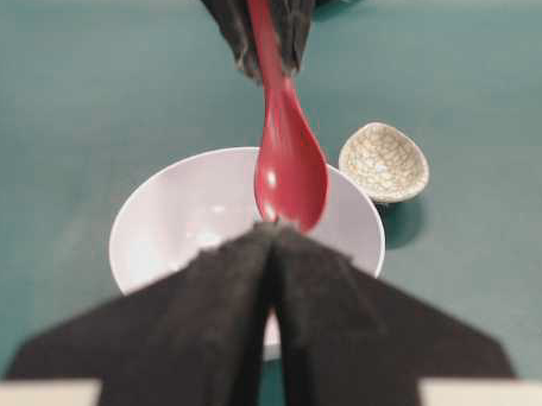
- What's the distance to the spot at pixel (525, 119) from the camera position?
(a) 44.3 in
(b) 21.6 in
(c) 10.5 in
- (b) 21.6 in
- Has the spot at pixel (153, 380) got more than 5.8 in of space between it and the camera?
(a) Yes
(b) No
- (b) No
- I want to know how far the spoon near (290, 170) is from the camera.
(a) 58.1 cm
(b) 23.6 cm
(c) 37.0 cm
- (b) 23.6 cm
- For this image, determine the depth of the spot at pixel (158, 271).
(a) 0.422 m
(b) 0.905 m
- (a) 0.422 m
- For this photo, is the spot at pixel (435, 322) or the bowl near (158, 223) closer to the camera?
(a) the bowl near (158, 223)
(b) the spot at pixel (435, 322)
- (b) the spot at pixel (435, 322)
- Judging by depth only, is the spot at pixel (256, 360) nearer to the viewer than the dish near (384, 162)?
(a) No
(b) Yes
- (b) Yes
